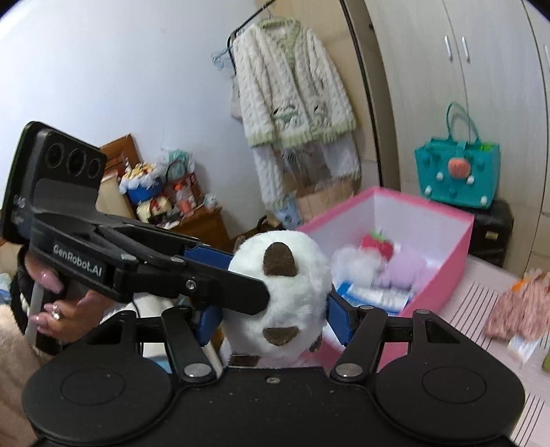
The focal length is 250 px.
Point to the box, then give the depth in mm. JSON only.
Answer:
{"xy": [437, 292], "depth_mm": 260}

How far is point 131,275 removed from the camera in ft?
0.308

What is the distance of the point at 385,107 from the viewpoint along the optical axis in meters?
1.063

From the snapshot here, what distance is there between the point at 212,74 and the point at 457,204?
154.5 cm

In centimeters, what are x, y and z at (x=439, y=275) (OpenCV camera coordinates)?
(18.9, 4.1, 24.3)

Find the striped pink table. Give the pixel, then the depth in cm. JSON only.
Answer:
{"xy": [481, 288], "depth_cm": 30.6}

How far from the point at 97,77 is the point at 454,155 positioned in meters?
1.853

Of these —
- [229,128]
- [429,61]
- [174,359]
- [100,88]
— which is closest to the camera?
[174,359]

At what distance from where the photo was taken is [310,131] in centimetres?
111.6

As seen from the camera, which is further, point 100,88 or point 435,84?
point 100,88

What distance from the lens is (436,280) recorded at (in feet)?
0.792

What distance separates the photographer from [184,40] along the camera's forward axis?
47.28 inches

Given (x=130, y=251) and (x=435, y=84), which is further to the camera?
(x=435, y=84)

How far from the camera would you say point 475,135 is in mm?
684

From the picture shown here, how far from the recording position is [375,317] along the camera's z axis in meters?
0.088

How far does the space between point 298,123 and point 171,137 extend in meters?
0.826

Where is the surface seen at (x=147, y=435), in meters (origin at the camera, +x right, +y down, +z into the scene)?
(-0.024, 0.038, 0.034)

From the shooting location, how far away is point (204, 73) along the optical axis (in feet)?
4.432

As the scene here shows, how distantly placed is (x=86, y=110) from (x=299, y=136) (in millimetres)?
1285
